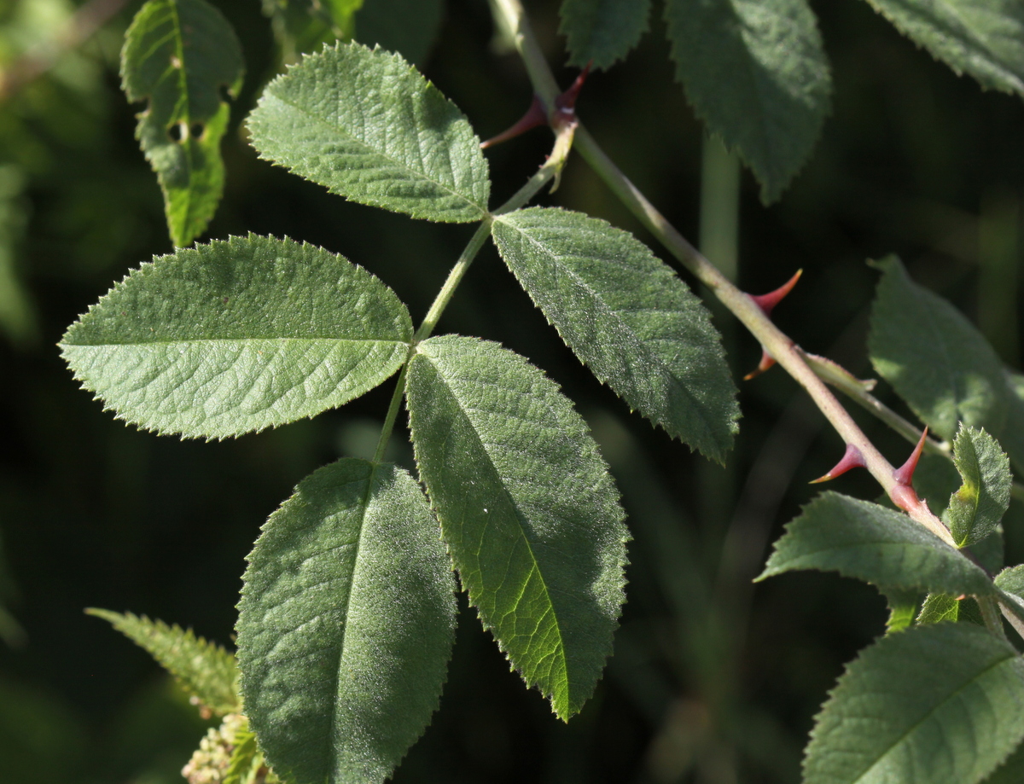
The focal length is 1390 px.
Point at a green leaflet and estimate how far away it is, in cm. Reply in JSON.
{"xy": [520, 511], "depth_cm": 11.0}
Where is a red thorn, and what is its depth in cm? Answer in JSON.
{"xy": [520, 124], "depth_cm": 13.2}
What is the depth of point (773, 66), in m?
0.142
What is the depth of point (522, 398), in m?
0.114
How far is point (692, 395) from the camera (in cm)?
11.6
